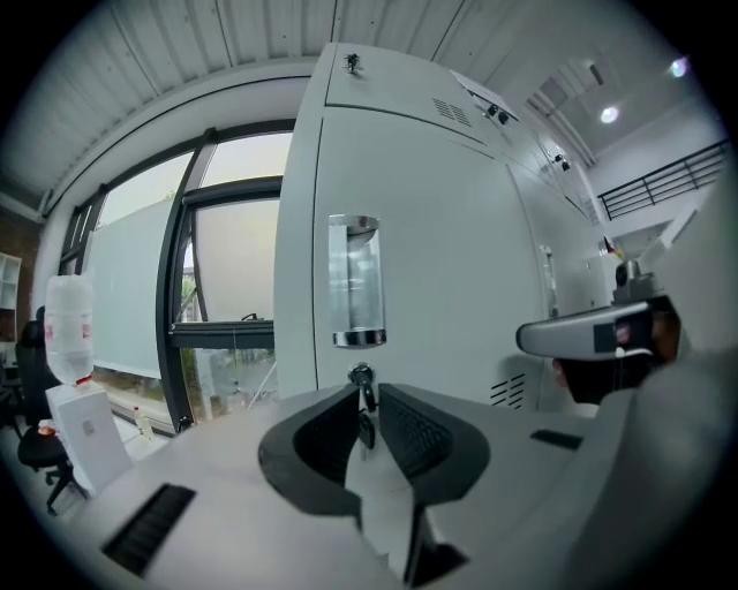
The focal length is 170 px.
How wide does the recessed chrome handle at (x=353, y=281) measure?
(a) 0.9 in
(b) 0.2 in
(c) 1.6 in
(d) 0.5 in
c
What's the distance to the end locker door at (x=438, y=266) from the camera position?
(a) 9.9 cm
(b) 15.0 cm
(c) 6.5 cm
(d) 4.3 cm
b
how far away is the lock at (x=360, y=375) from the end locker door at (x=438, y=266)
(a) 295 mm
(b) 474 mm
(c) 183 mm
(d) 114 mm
d
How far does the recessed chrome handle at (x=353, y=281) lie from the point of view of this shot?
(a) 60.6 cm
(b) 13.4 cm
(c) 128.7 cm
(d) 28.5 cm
b
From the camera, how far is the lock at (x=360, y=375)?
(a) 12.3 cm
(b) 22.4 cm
a
